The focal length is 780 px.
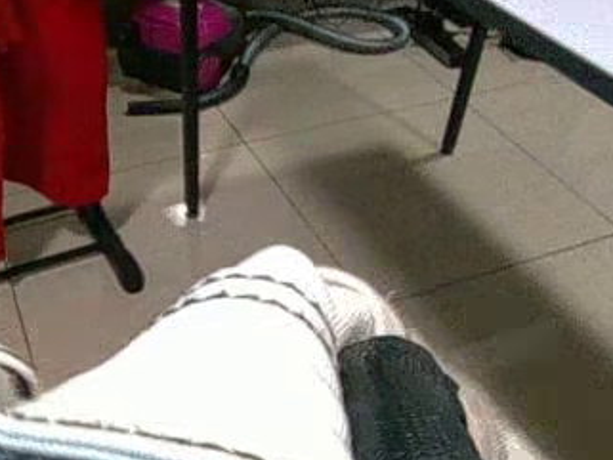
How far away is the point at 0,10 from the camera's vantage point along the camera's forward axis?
3.286 ft

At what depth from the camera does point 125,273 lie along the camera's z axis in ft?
4.189

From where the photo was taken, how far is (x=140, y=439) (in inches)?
2.37

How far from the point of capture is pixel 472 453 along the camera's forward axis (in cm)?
6.6

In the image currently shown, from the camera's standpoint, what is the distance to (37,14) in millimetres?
1031

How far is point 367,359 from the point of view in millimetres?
77

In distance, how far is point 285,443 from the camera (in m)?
0.061
